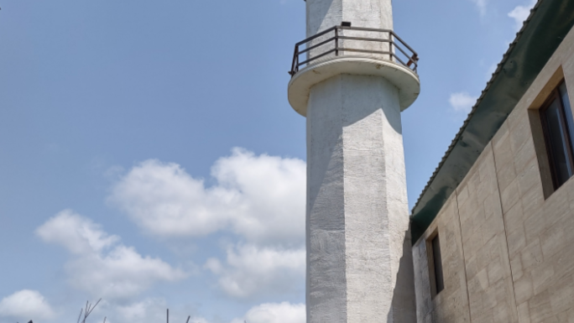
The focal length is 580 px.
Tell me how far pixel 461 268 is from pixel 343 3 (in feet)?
32.2

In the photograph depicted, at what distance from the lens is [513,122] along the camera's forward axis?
34.4 feet

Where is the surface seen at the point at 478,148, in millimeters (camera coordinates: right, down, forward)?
(4006, -263, 12180)

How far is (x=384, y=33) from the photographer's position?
1866cm

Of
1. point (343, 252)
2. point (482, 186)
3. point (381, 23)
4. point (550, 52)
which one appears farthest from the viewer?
point (381, 23)

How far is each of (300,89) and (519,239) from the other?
999 centimetres

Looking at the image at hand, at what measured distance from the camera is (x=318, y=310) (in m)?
15.3

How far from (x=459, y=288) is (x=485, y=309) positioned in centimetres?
166

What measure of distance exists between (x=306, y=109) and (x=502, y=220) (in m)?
9.61

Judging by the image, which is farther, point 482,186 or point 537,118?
point 482,186

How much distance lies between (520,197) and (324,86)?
901 centimetres

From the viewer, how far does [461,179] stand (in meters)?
13.4

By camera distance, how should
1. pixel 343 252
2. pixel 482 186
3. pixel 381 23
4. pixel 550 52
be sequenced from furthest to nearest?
pixel 381 23, pixel 343 252, pixel 482 186, pixel 550 52

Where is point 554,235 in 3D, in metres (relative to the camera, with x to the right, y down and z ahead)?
(4.02, 1.11, 8.77)

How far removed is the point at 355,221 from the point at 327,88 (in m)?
4.37

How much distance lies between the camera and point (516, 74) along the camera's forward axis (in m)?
10.2

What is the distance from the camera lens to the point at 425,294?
15.7 metres

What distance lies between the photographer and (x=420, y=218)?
53.5 feet

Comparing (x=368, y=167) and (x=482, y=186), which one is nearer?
(x=482, y=186)

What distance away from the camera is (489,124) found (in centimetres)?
1145

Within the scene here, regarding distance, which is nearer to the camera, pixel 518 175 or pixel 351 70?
pixel 518 175

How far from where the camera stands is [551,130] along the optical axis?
31.3 ft

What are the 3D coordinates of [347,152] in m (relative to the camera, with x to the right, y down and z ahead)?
(1.73, -0.27, 16.78)
